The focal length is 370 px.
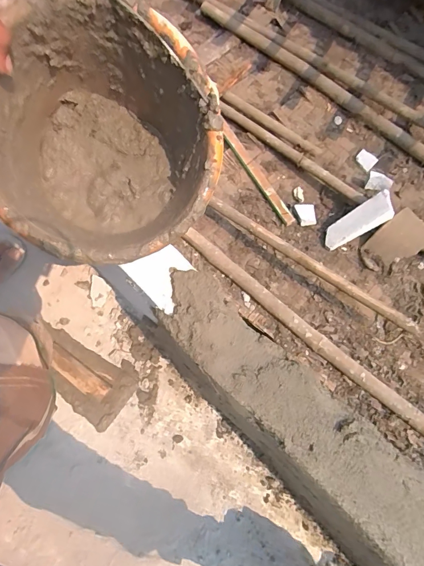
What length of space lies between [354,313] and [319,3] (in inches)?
63.93

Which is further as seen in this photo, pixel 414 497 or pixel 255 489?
pixel 255 489

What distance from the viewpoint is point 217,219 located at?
1376 mm

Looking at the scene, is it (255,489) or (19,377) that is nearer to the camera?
(19,377)

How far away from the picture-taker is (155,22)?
36.2 cm

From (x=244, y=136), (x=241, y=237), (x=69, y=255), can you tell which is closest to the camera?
(x=69, y=255)

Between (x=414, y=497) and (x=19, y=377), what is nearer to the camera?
(x=19, y=377)

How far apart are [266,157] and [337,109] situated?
0.408m

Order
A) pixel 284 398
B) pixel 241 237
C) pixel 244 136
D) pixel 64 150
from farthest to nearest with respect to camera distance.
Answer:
pixel 244 136 > pixel 241 237 > pixel 64 150 > pixel 284 398

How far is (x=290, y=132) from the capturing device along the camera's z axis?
1466mm

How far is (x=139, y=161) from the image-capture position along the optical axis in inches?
19.45

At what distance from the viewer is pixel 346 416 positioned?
1.371ft

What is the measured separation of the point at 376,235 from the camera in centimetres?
130.3

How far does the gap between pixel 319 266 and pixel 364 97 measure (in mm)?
930

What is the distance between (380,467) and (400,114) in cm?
155.2

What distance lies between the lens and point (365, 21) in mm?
1783

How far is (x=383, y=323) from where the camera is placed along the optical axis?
4.010 feet

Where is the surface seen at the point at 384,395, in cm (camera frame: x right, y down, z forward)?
(50.2, 32.5, 107.4)

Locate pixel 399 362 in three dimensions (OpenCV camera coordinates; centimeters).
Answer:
(59.6, 25.1, 117.8)

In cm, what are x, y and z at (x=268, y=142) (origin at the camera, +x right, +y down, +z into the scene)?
(22.7, -55.9, 147.9)

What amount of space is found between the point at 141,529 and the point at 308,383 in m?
0.383

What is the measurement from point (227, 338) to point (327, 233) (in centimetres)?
101.3

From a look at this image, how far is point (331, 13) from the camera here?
6.004 ft
